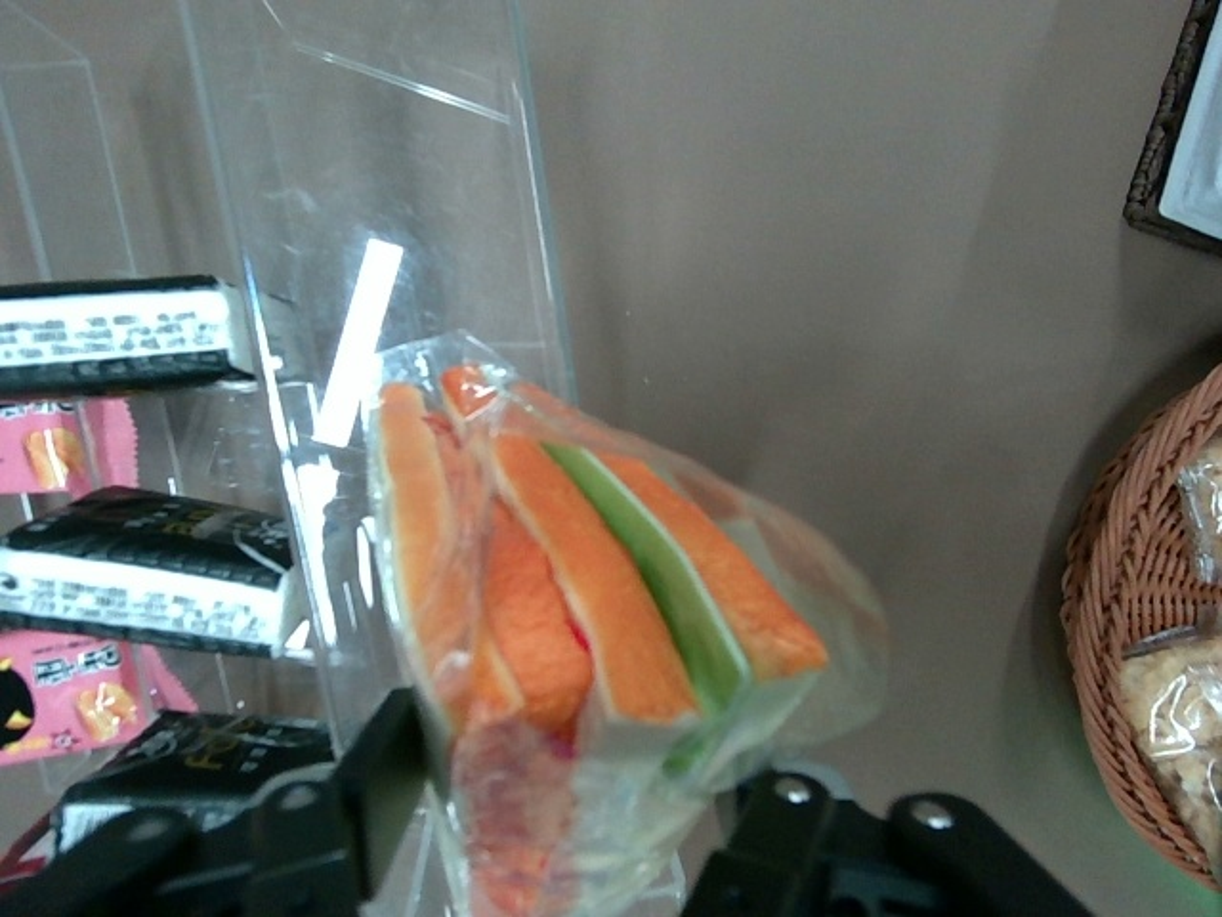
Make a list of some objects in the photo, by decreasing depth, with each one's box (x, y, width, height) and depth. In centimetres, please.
1. dark woven tray: [1125, 0, 97, 254], 34.5 cm
2. clear wrapped snack: [1121, 609, 101, 272], 33.4 cm
3. clear plastic container: [0, 0, 573, 751], 31.7 cm
4. brown wicker basket: [1062, 367, 160, 523], 31.1 cm
5. pink snack package: [0, 630, 187, 134], 26.8 cm
6. pink snack package: [0, 397, 137, 100], 25.9 cm
7. black snack package: [52, 711, 282, 143], 21.0 cm
8. black snack package: [0, 487, 302, 168], 19.1 cm
9. black snack package: [0, 275, 252, 124], 18.3 cm

